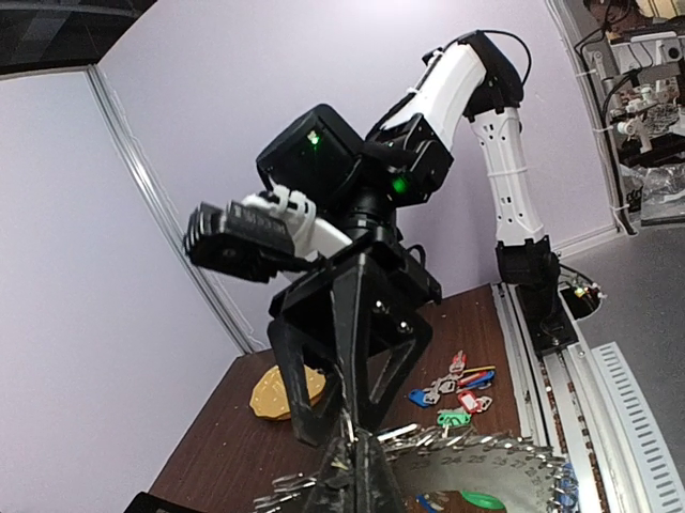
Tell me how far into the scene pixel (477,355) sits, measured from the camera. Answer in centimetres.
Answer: 54.8
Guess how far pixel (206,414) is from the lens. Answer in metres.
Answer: 0.759
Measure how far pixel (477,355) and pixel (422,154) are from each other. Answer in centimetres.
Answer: 38.7
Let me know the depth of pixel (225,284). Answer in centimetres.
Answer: 94.7
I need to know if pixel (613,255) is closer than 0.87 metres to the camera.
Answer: Yes.
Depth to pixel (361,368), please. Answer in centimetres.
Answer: 16.1
